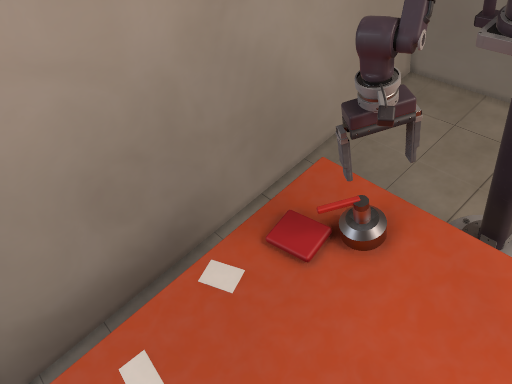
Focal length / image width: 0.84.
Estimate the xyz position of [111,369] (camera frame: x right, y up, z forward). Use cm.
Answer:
(-28.7, -35.2, 85.8)

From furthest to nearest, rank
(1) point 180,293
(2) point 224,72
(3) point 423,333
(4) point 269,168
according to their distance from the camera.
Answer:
(4) point 269,168 > (2) point 224,72 > (1) point 180,293 > (3) point 423,333

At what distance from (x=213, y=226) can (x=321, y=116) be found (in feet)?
2.491

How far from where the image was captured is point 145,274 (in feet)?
6.023

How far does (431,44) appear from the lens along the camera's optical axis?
2.275m

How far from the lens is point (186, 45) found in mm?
1469

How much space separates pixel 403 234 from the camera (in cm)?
91.8

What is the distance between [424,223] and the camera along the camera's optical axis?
92.5 centimetres

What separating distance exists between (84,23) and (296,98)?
3.260 feet

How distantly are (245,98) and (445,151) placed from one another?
0.983 meters

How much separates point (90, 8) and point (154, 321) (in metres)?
0.884

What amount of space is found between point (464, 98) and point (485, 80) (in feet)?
0.411

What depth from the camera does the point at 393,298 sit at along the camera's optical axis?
32.54 inches

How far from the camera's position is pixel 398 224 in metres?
0.938

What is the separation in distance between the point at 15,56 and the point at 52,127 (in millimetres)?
225

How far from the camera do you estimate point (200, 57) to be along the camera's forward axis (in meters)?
1.527

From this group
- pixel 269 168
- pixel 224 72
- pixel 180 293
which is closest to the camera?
pixel 180 293

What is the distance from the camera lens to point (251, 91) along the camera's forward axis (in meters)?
1.759

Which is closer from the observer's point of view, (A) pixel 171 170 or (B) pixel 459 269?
(B) pixel 459 269

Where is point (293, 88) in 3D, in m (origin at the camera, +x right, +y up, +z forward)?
(0.166, 0.458, 1.915)

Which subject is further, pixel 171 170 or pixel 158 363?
pixel 171 170

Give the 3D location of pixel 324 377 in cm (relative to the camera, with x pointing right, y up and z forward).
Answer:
(12.0, -32.5, 75.7)
